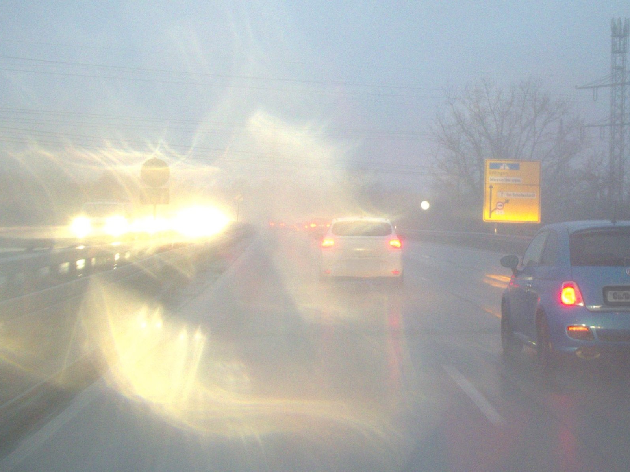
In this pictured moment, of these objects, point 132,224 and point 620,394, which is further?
point 132,224

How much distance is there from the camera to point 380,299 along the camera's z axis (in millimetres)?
26110

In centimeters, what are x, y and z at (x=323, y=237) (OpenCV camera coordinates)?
(16, 3, 2618)

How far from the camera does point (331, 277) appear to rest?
85.9 feet

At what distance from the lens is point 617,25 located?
69212 mm

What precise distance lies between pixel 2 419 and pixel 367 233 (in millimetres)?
16823

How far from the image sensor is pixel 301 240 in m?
26.2

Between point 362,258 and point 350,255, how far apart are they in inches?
9.9

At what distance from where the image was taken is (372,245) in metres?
26.1

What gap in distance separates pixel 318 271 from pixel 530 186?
45813mm

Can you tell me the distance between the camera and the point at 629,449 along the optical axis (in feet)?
37.7

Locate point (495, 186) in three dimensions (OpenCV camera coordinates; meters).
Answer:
(9.46, -2.58, 70.63)

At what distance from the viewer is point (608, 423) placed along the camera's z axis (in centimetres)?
1155

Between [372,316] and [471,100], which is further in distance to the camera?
[471,100]

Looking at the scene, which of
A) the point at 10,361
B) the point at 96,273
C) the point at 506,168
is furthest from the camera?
the point at 506,168

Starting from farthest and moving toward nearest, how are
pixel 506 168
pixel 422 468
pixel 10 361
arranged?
pixel 506 168 → pixel 10 361 → pixel 422 468

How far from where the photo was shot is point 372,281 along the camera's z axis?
26.1 m

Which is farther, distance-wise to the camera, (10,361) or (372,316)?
(372,316)

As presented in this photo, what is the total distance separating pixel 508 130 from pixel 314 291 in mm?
46232

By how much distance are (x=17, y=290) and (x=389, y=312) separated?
12.8 metres

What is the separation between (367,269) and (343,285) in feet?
1.82

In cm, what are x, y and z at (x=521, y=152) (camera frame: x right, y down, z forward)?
(1081, -437, 7057)

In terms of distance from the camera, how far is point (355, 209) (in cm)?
2619
